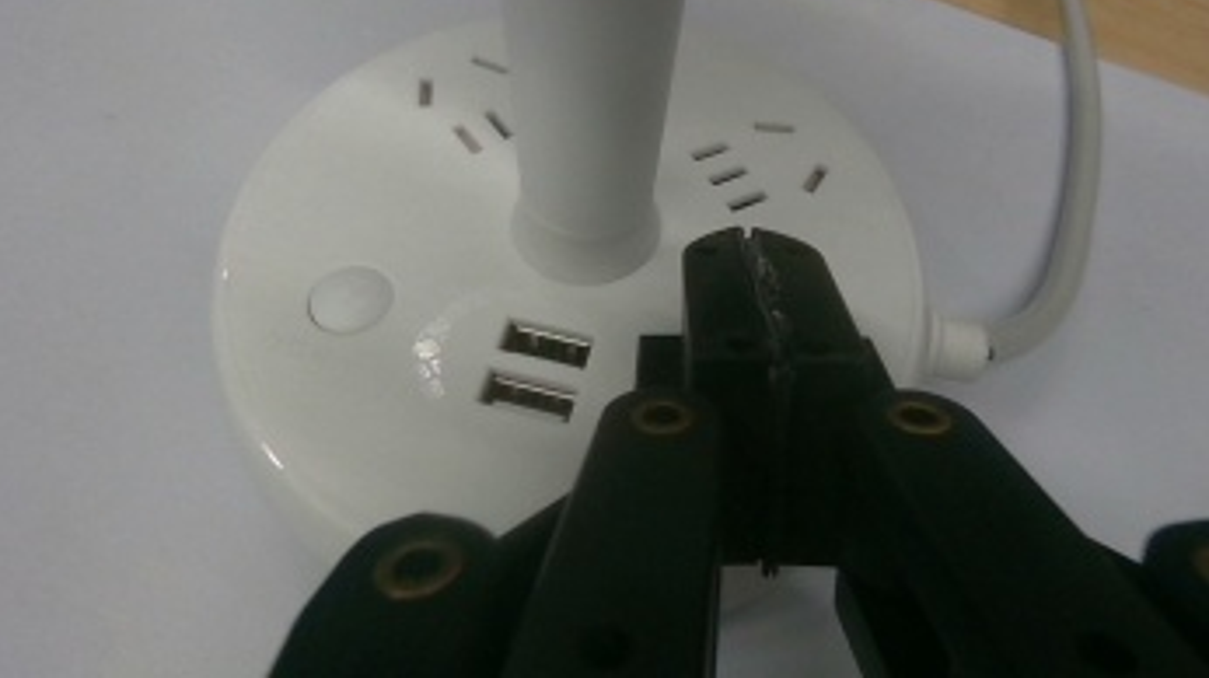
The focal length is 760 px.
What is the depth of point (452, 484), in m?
0.099
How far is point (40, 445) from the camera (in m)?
0.124
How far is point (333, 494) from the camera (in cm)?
9.7
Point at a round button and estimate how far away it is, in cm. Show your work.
Location: (351, 302)
Endpoints: (309, 300), (393, 300)
Size in the image = 393 - 309 = 84 px
True size ≈ 1.2 cm
Depth = focal length × true size / size in the image = 760 × 1.2 / 84 = 10.9 cm
